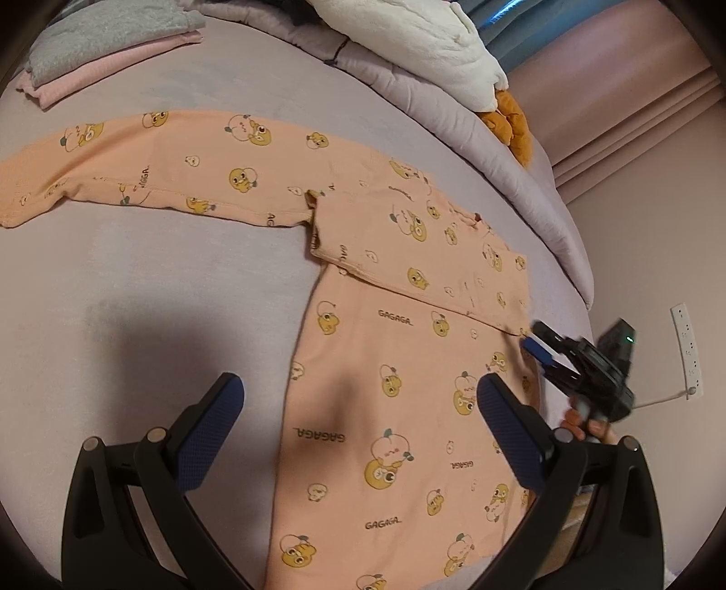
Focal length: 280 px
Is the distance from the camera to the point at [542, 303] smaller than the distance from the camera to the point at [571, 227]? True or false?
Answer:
true
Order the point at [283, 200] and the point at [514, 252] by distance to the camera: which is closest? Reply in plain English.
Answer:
For the point at [283, 200] versus the point at [514, 252], closer to the camera is the point at [283, 200].
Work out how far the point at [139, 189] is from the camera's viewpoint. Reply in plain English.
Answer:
From where the picture was taken, the point at [139, 189] is about 13.7 cm away.
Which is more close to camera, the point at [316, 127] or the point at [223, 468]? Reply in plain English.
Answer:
Of the point at [316, 127] and the point at [223, 468], nearest the camera position is the point at [223, 468].
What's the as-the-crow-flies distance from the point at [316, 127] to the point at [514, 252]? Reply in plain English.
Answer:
Straight-line distance, the point at [316, 127] to the point at [514, 252]: 39.4 cm.
